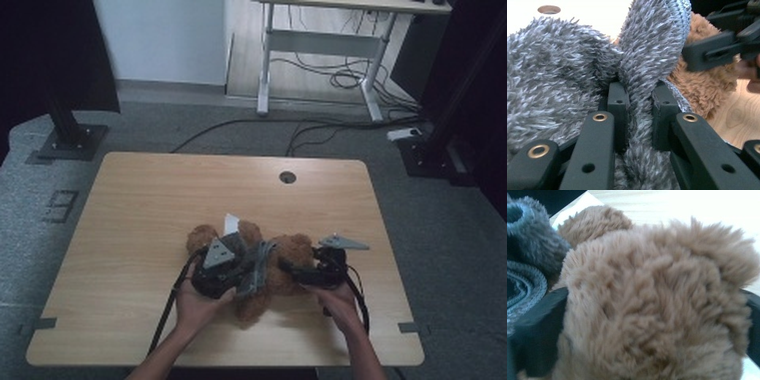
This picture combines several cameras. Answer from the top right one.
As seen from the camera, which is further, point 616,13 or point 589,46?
point 616,13

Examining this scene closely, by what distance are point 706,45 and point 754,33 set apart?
0.04m

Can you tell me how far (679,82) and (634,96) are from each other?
87mm

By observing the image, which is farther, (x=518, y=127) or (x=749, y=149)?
(x=518, y=127)

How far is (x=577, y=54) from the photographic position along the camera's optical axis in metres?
0.10

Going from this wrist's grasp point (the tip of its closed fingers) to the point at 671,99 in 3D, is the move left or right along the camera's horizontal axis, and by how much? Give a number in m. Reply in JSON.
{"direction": "right", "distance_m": 0.020}

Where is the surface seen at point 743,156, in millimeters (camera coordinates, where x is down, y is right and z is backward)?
(23, 40, -64)

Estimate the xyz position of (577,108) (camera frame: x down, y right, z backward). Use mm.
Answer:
(9, -36, -106)

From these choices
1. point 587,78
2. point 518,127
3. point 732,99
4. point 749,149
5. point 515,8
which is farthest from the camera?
point 515,8

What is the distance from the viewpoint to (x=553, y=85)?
0.327ft

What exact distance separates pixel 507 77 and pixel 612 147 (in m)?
0.07

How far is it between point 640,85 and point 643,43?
0.91 inches

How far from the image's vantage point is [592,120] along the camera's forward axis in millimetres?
73

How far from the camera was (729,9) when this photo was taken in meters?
0.19

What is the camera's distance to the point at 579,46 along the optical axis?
102 mm

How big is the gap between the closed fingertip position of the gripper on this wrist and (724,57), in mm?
98

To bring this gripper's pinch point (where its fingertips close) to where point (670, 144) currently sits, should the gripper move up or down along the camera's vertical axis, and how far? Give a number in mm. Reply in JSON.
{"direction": "down", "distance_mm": 28}

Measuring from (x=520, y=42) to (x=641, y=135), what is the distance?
8.2cm

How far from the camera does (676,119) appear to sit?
0.08 m

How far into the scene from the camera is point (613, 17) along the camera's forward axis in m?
0.39

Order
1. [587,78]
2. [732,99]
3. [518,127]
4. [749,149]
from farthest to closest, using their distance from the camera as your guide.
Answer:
[732,99]
[587,78]
[518,127]
[749,149]

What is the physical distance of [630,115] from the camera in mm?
95

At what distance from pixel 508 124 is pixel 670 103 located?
82 millimetres

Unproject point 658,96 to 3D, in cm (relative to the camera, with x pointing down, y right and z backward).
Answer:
(0.1, 1.3, -9.0)

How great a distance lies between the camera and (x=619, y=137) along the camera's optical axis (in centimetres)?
8.6

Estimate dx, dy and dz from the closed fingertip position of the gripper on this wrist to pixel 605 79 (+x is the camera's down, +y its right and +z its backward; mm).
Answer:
(-6, -18, -6)
